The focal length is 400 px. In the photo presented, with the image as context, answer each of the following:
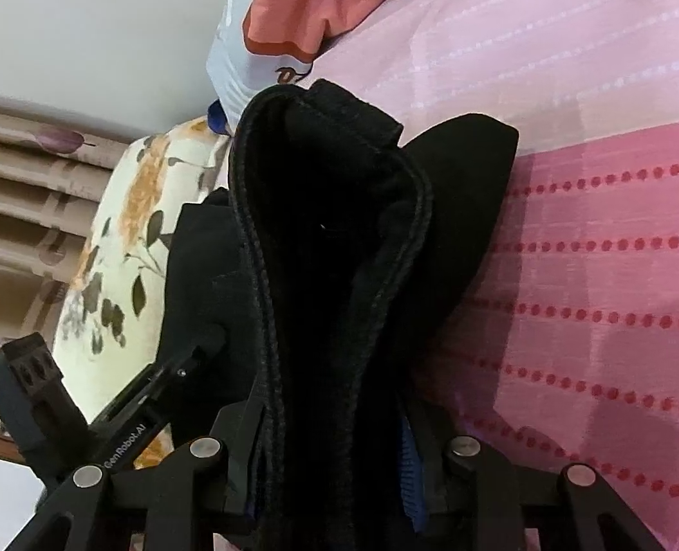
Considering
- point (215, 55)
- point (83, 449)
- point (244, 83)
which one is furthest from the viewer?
point (215, 55)

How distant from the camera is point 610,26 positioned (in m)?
0.09

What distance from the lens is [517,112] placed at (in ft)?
0.42

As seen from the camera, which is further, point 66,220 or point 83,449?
point 66,220

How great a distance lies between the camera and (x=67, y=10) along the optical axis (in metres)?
0.40

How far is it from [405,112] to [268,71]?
0.19 metres

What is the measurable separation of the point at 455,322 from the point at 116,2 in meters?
0.60

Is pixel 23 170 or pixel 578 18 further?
pixel 23 170

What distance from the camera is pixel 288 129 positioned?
84 mm

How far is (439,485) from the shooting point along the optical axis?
69 mm

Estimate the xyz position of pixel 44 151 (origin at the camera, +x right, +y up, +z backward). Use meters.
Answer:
(-0.720, 0.302, -0.738)

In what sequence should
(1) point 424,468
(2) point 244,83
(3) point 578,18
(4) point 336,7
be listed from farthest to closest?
1. (2) point 244,83
2. (4) point 336,7
3. (3) point 578,18
4. (1) point 424,468

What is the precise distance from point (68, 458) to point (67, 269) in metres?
0.79

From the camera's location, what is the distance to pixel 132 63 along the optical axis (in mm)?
569

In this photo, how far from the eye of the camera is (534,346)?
10.8 centimetres

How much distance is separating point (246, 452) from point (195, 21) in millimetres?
583

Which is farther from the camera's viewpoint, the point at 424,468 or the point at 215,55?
the point at 215,55

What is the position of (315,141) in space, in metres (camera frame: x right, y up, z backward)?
(-0.005, 0.030, -0.085)

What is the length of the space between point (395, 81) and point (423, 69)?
0.02 metres

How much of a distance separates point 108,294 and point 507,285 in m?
0.60

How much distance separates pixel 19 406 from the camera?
0.16 metres

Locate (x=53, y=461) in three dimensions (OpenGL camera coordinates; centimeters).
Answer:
(-15.8, -10.5, -16.0)

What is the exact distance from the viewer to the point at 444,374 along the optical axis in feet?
0.45
